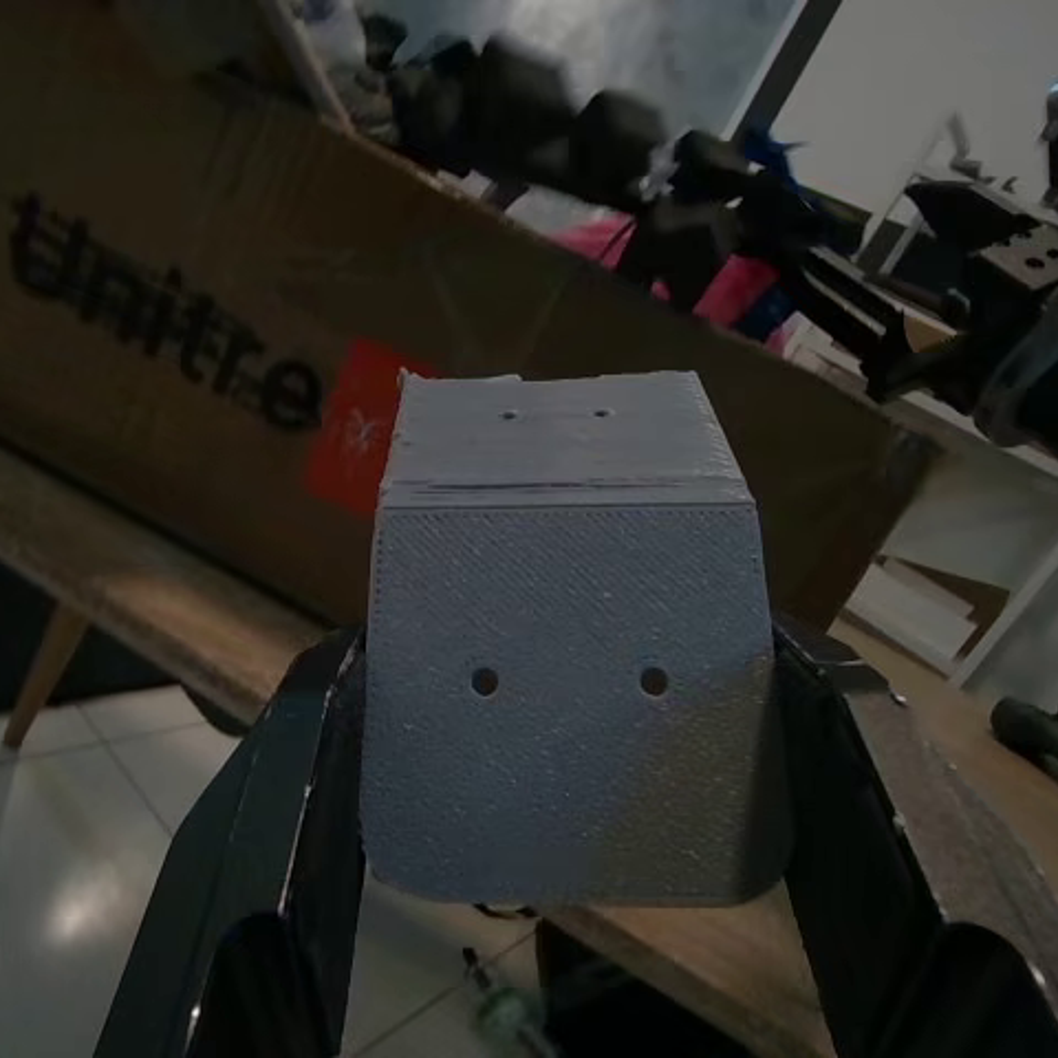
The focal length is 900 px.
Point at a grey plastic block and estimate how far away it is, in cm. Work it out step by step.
Location: (574, 737)
Edge pixels: (369, 638), (770, 638)
Size in pixels = 770 - 369 = 401 px
Actual size ≈ 4.2 cm
Distance = focal length * actual size / size in pixels = 900 * 4.2 / 401 = 9.4 cm
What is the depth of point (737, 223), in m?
0.32
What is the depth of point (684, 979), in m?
0.31
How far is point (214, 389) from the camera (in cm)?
37.7
